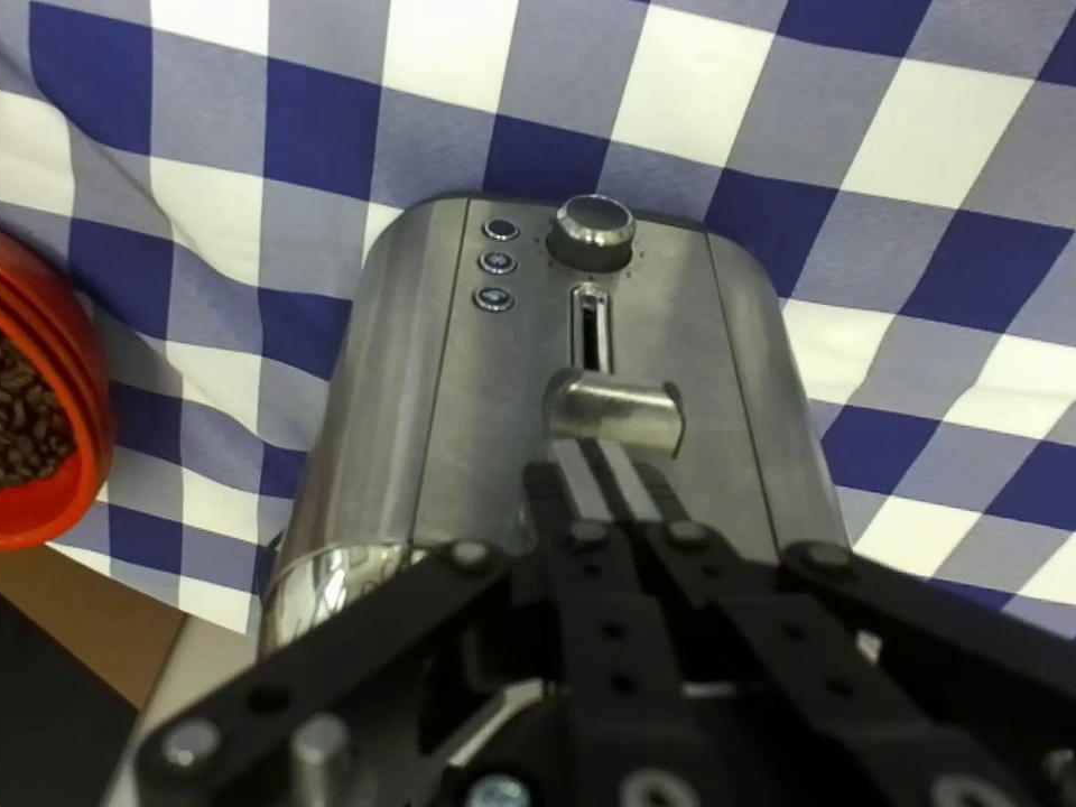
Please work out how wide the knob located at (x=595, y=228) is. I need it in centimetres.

2.5 centimetres

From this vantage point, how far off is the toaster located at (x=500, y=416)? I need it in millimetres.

209 millimetres

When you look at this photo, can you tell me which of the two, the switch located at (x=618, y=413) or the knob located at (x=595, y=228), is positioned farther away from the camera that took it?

the knob

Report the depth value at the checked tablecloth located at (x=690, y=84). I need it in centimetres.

27.1 centimetres

